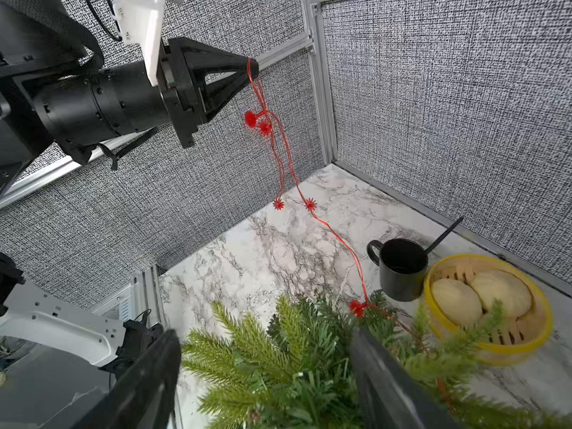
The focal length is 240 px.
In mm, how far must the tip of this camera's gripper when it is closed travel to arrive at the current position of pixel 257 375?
147

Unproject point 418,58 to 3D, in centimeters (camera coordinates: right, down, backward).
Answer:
(27.2, -30.2, -51.7)

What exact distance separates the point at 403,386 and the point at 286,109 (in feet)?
2.628

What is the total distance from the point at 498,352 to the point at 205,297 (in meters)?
0.606

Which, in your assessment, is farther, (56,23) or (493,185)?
(493,185)

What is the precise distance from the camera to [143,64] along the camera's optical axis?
0.205 meters

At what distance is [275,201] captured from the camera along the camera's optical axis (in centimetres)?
85.4

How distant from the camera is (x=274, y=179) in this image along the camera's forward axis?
2.932ft

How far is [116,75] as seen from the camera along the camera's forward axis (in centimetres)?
19.6

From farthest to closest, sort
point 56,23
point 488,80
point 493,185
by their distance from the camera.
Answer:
point 493,185, point 488,80, point 56,23

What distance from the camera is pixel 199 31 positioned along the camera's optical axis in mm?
559

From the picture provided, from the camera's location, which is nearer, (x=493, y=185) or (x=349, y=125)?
(x=493, y=185)

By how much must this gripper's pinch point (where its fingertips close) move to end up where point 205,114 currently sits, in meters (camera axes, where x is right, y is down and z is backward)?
(-0.076, -0.145, -0.144)

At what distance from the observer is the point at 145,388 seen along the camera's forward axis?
0.063 metres

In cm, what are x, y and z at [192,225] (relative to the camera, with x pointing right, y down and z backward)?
(-32.6, 3.4, -80.2)

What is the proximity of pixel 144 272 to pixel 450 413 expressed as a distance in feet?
2.776

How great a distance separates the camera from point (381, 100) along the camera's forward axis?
647 mm

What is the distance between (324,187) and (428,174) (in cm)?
30.4

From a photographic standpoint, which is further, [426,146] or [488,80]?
[426,146]

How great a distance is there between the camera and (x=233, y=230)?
0.806m

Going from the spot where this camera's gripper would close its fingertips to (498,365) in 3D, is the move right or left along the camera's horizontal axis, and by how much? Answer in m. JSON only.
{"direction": "right", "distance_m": 0.354}

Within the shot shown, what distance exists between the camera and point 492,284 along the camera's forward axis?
0.450 meters

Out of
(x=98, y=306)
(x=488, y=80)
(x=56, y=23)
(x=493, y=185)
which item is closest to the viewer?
(x=56, y=23)

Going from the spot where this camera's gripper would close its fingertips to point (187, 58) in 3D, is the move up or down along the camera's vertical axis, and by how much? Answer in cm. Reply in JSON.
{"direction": "up", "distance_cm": 17.8}

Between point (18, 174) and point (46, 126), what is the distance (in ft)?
0.194

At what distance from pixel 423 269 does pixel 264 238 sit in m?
0.429

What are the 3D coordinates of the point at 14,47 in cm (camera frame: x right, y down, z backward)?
(-19.7, -11.3, -15.4)
